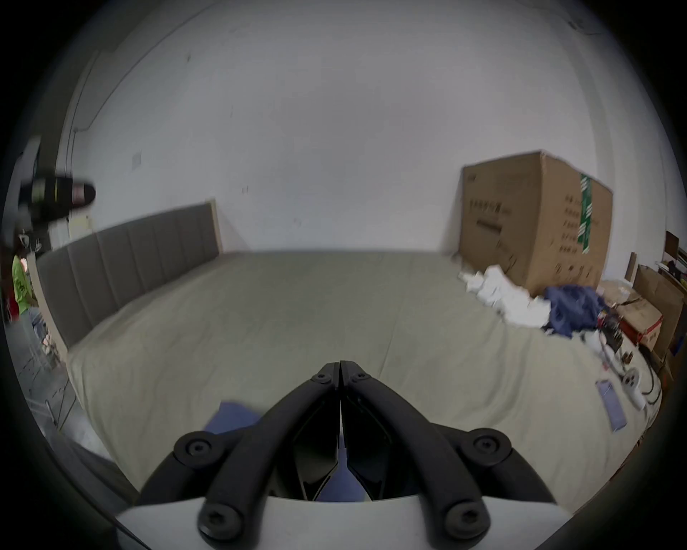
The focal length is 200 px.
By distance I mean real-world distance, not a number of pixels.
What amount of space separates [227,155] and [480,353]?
152.6 cm

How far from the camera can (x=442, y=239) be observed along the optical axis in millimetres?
1045

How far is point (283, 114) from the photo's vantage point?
2.906 feet

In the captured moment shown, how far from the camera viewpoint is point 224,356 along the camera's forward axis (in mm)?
366

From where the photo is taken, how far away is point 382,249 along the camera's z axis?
3.665 ft

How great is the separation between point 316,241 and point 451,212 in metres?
0.776

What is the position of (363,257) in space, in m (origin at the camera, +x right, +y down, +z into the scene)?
(0.095, -0.089, 0.981)

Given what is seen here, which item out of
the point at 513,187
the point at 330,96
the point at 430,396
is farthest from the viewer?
the point at 330,96

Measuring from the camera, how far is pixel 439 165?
896 millimetres

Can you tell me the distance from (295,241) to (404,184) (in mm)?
696

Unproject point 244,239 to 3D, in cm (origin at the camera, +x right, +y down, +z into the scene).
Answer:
(-64.3, -23.2, 120.8)

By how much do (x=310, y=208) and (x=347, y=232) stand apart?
0.249 m

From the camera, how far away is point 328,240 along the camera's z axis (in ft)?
3.742

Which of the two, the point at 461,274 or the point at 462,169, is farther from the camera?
the point at 462,169

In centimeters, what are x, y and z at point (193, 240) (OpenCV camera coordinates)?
(-86.4, -19.9, 95.3)

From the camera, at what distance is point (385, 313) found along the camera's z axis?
520 millimetres

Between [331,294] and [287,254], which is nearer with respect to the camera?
[331,294]

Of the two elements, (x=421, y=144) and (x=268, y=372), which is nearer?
(x=268, y=372)

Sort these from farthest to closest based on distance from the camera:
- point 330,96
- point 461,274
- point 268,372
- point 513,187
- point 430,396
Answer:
point 330,96 → point 461,274 → point 513,187 → point 268,372 → point 430,396

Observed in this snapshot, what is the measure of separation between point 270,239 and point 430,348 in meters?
1.087

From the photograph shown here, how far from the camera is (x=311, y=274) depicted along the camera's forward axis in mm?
789

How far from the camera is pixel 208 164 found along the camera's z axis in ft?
3.398

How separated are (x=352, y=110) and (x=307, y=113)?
0.247 metres
